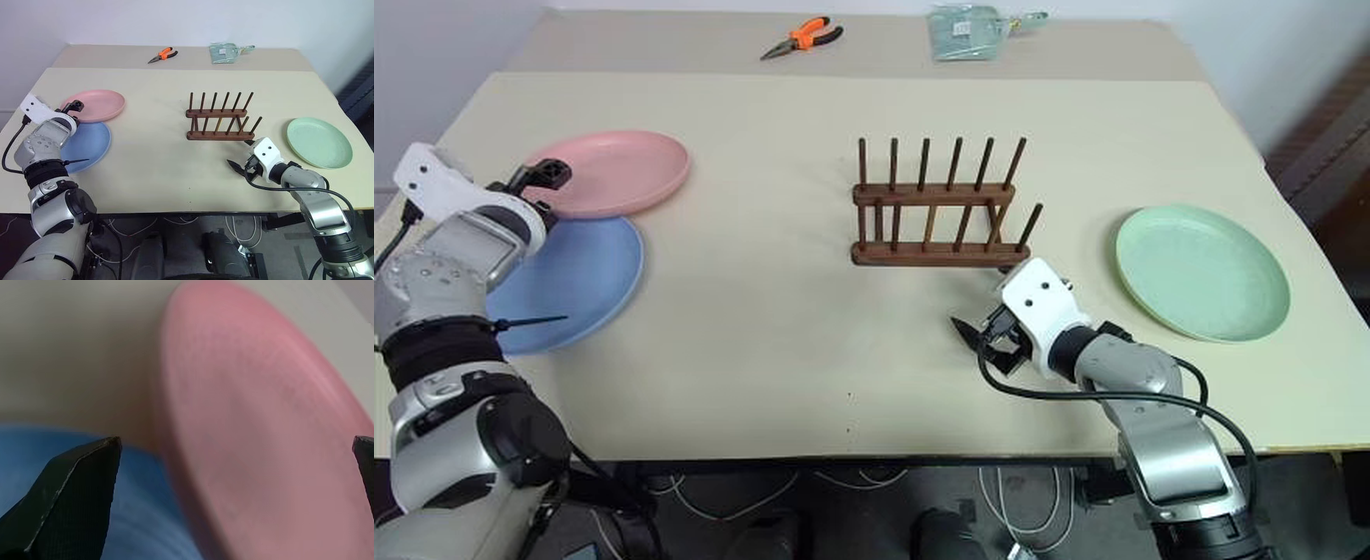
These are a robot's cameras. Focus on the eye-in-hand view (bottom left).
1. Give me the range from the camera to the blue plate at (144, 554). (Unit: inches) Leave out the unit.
4.5
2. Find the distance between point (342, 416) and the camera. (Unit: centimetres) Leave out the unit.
22.7
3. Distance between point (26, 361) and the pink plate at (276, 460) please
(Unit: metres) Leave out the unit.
0.123
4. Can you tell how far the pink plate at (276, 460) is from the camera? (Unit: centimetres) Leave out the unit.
17.3
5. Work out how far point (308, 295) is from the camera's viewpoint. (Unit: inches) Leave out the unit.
11.4
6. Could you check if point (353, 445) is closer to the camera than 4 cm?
no
